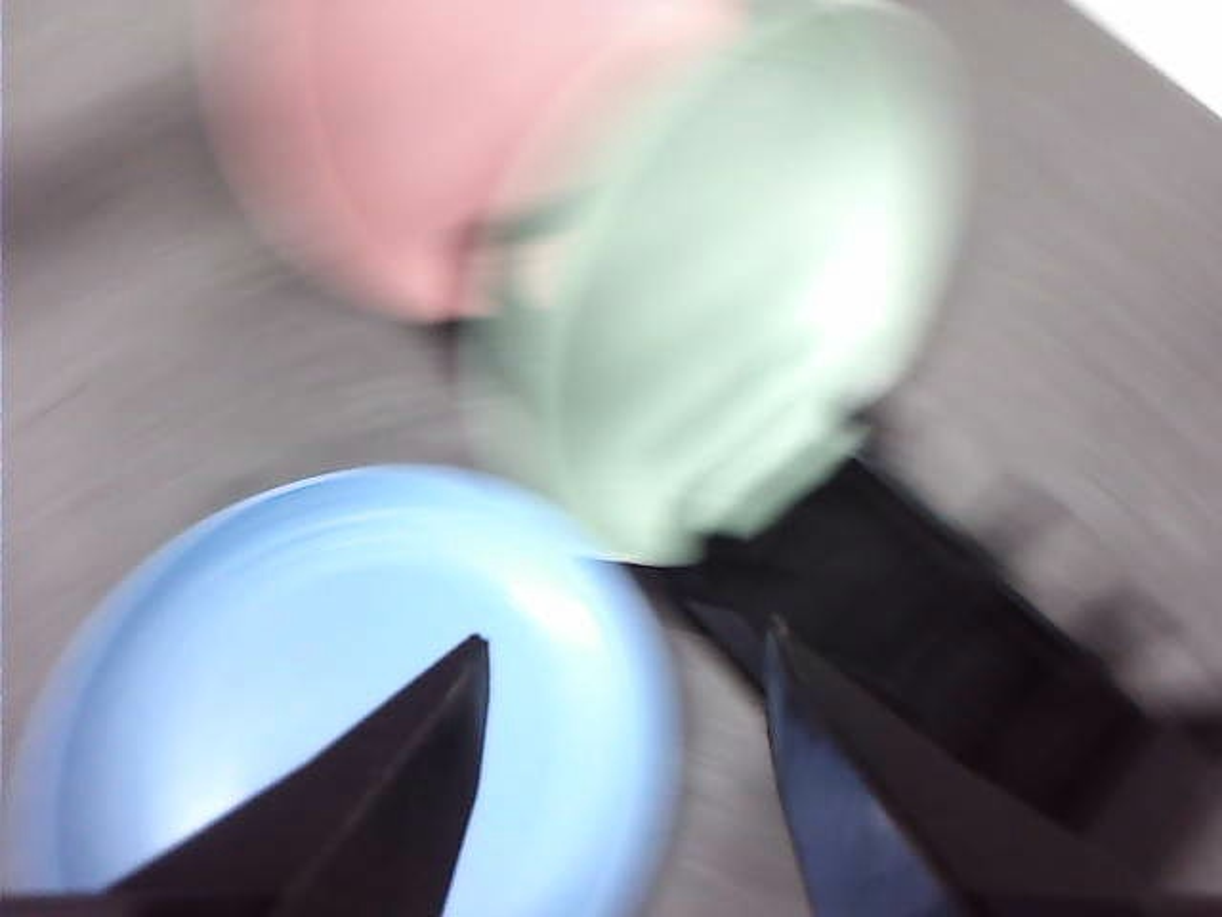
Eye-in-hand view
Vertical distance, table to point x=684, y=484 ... 0.043 m
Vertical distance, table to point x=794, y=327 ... 0.057 m
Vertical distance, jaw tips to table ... 0.213 m
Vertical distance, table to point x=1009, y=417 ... 0.000 m
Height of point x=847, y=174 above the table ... 0.101 m
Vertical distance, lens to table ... 0.336 m
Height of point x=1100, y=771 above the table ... 0.022 m
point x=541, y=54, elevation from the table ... 0.102 m
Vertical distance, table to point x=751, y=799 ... 0.000 m
